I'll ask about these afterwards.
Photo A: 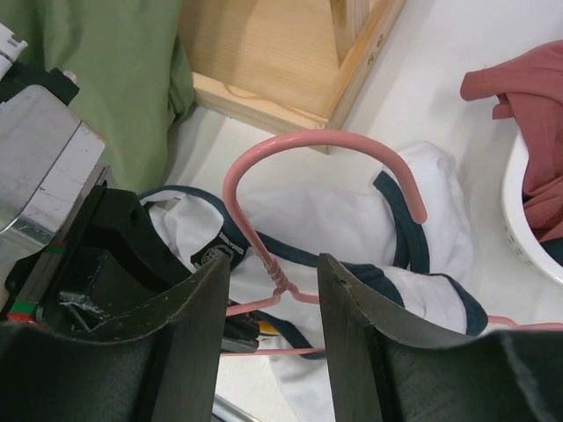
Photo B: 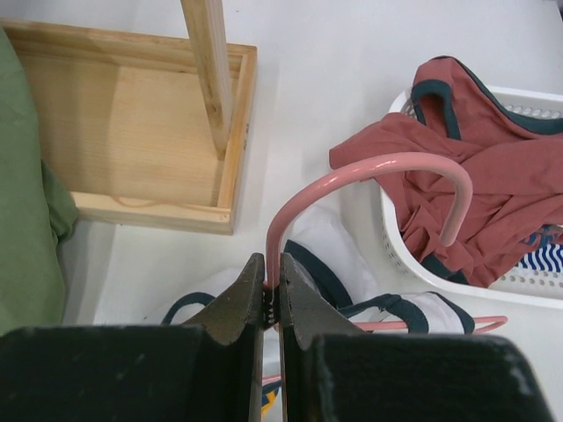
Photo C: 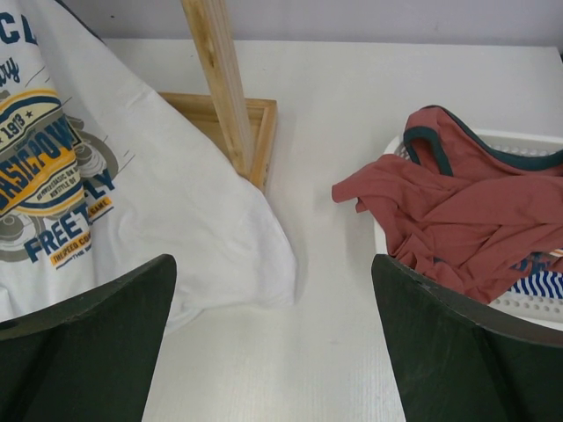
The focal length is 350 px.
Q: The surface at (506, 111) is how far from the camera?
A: That's 0.562 m.
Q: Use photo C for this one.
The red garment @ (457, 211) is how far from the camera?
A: Roughly 0.432 m from the viewpoint.
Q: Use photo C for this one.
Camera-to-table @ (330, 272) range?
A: Close to 0.467 m.
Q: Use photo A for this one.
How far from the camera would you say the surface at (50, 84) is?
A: That's 0.097 m.
